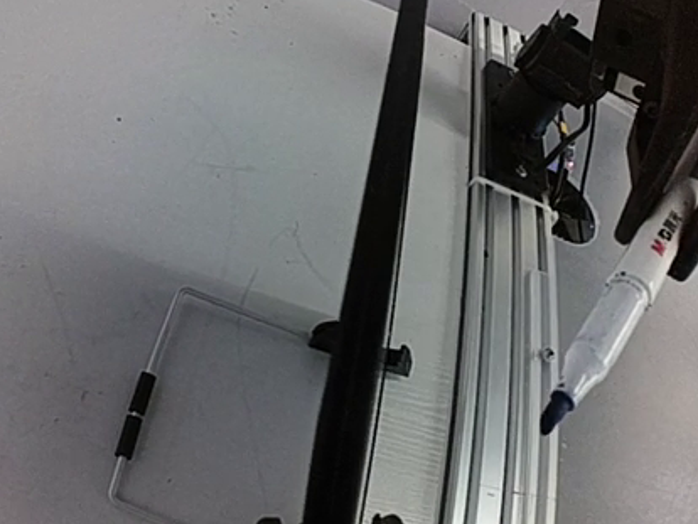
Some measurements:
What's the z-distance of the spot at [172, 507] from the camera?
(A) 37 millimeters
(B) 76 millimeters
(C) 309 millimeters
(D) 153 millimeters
C
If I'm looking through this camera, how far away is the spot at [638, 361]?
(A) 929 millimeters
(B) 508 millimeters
B
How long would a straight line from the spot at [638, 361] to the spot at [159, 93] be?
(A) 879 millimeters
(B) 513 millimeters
B
